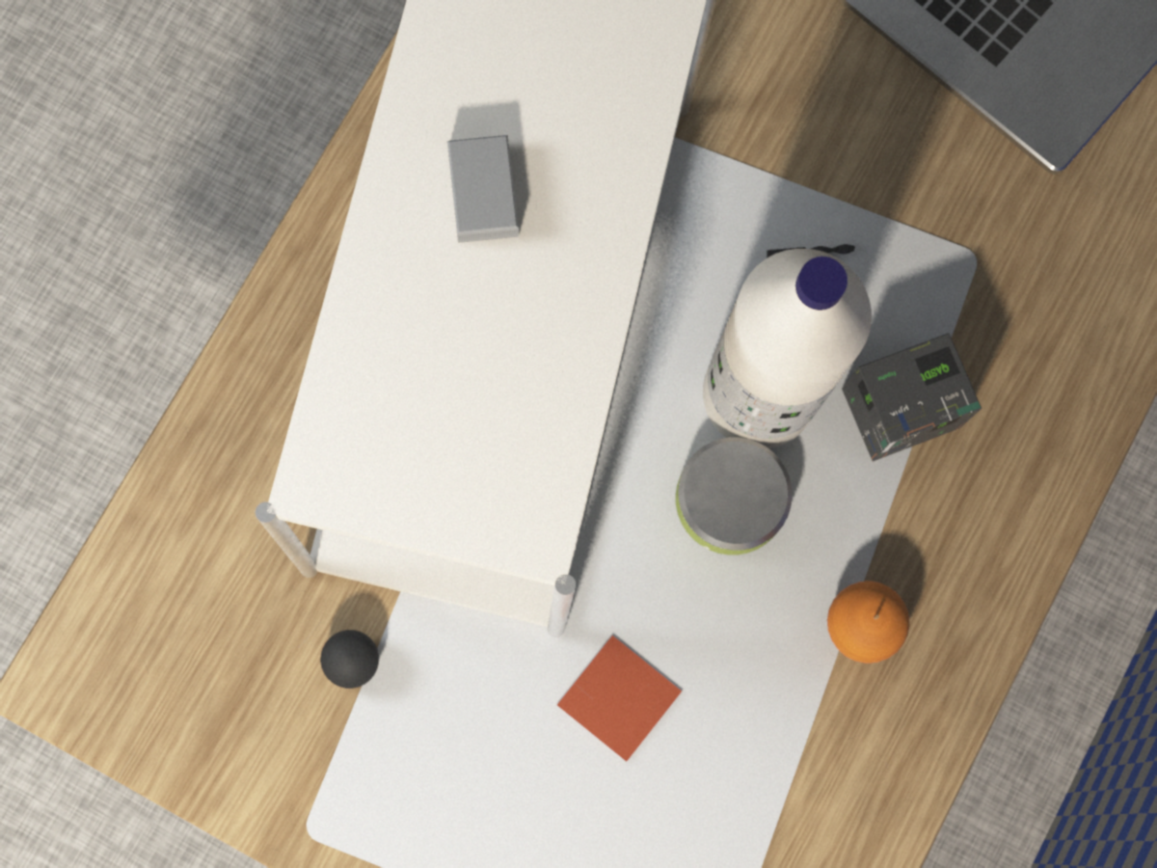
I want to know how far the ball at (349, 659) is from the camera. Give it in cm. Just the number.
Answer: 140
I want to know how far the block at (482, 188) is from the camera. Give it in cm. Just the number.
Answer: 122
I want to know how far pixel (987, 80) is from the camera. Give it in cm. Just the number.
Answer: 154
I want to know how far pixel (14, 637) is from the camera. Give it in cm. Just the number.
Answer: 211
I want to know how far the box at (910, 396) is from the camera. Give it in cm. Just the number.
Answer: 142
I want to know how far the can at (733, 496) is from the camera. Give it in cm. Just the number.
Answer: 144
Is pixel (628, 718) nearer the camera than pixel (98, 180), or is it the reverse?
Answer: pixel (628, 718)
